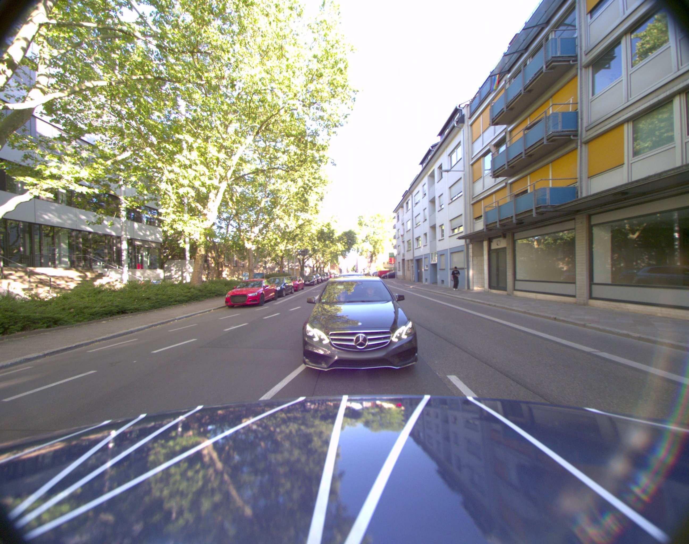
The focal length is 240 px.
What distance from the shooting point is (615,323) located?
22.3 feet

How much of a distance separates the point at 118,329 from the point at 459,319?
11.5 metres

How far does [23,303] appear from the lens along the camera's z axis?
25.1 feet

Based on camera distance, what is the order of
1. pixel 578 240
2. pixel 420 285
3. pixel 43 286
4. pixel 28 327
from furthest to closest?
pixel 420 285, pixel 43 286, pixel 578 240, pixel 28 327

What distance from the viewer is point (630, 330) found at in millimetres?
6060

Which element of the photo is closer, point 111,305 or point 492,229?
point 111,305

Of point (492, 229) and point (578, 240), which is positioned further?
point (492, 229)

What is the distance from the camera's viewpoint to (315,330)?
3.71 metres

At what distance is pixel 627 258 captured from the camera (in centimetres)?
1270

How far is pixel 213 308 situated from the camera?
491 inches

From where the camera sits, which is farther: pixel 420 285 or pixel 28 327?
pixel 420 285

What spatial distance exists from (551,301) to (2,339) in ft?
59.9

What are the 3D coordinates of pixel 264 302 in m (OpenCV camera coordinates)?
(-4.39, 1.52, 13.10)

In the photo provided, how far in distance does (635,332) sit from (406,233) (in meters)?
32.1

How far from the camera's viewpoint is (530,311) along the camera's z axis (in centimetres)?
928

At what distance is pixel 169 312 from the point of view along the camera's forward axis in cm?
1122

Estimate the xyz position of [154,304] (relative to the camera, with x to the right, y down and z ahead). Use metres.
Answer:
(-8.60, 1.33, 10.90)

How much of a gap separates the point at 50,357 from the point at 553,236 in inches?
657

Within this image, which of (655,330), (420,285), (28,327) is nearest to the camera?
(655,330)

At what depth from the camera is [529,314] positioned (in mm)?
8727

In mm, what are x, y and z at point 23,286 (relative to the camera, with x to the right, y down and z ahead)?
(-15622, 568, 11726)

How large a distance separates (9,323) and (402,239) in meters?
38.8

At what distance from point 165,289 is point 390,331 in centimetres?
1391
